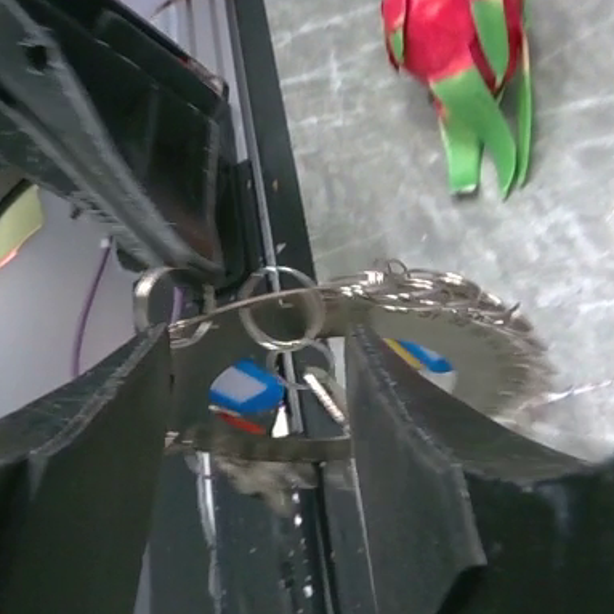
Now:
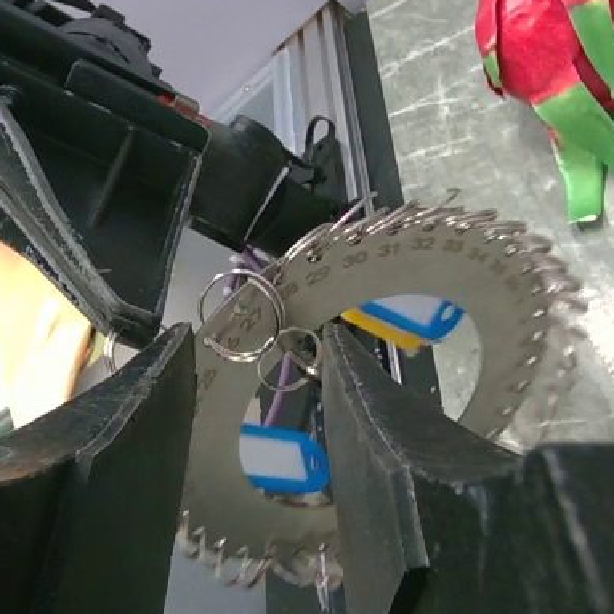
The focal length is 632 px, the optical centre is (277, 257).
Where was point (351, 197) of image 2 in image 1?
[241, 158]
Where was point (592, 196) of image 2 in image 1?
[470, 170]
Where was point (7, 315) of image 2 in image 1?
out of view
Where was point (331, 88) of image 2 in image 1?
[220, 51]
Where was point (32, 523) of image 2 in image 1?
on the gripper
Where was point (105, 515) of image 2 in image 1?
on the gripper
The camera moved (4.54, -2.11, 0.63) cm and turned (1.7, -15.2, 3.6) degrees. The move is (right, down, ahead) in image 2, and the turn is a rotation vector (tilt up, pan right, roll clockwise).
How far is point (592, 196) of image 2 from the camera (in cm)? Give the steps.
In image 1: (470, 170)
Lens distortion: small
With the camera's turn undone = (470, 170) rotated by (-1.7, 15.2, -3.6) degrees = (667, 160)
Shift in x = 667 - 592 = 75 px
Pixels from centre = 667 - 277 = 390 px
Depth = (focal length * move right - pixels from centre * move ahead) / shift = (632 * 4.54 - 390 * 0.63) / 75 = (2869.28 - 245.7) / 75 = 2623.58 / 75 = 35.0 cm
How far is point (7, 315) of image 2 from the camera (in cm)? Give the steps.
In image 1: out of view, so can't triangulate
Depth by eye ≈ 87.2 cm
